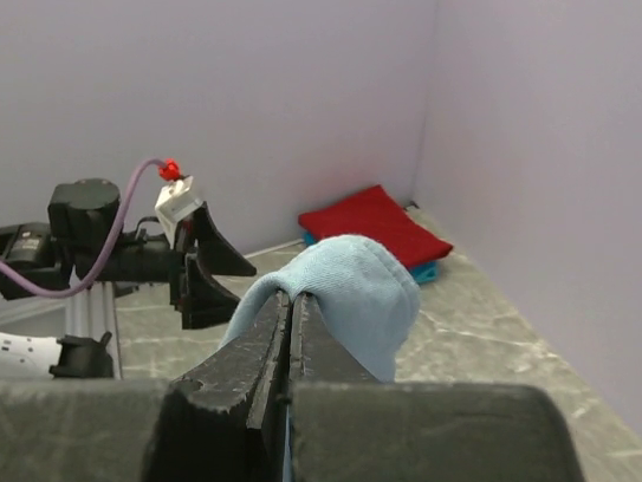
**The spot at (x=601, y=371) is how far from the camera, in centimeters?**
The spot at (x=601, y=371) sits about 73.5 cm away.

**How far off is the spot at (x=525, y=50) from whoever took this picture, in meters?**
It's roughly 0.715 m from the lens.

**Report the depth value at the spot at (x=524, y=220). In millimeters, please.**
812 mm, roughly.

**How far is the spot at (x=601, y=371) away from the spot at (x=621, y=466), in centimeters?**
My estimate is 13.6 cm.

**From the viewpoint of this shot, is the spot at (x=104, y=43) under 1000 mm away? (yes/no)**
yes

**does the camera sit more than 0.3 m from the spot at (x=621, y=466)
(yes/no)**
yes

